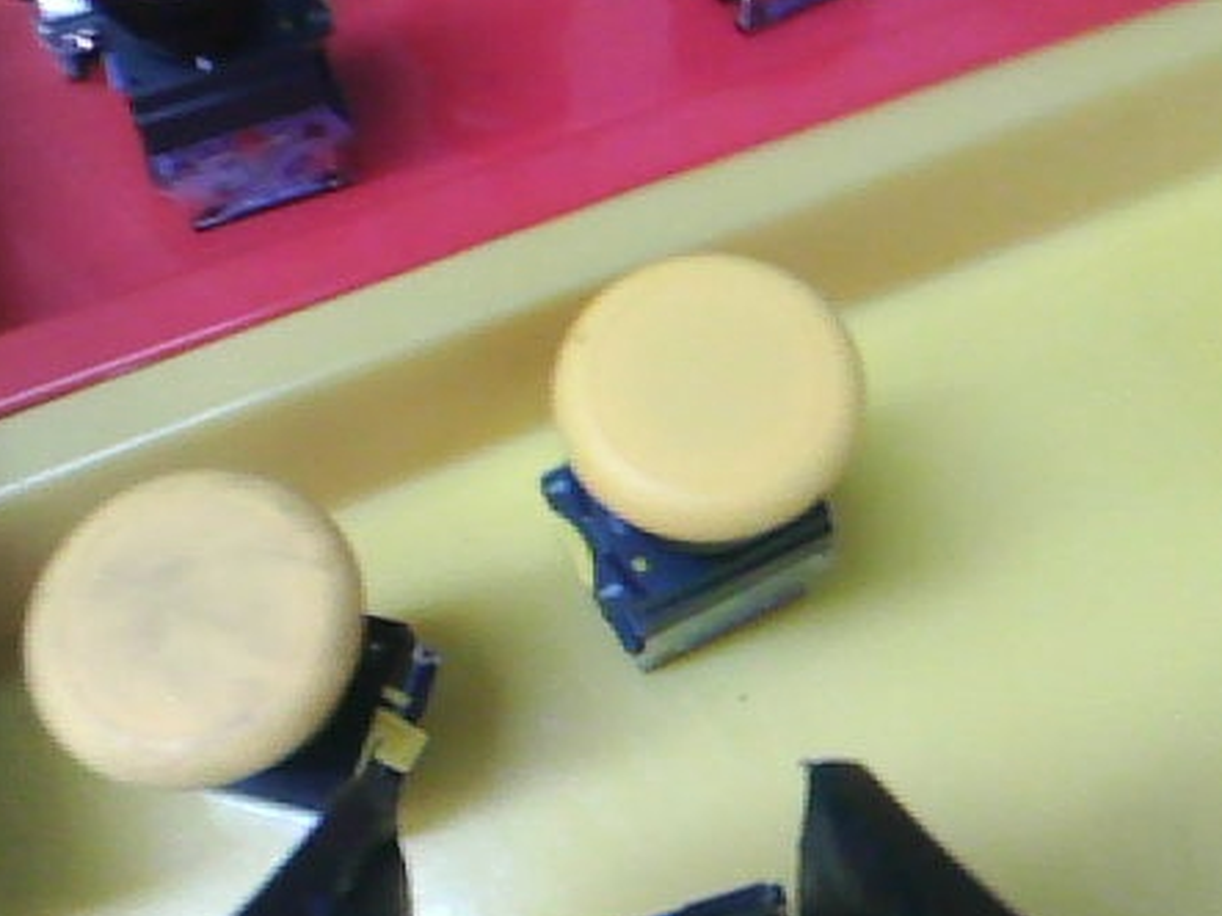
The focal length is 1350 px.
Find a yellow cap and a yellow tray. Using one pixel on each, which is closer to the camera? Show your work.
Yellow cap: at (707, 387), depth ≈ 16.5 cm
Yellow tray: at (1143, 627), depth ≈ 23.1 cm
Comparison: 16.5 < 23.1
Closer to the camera: yellow cap
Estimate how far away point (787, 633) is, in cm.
23.2
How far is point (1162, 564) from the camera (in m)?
0.235
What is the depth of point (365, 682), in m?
0.190
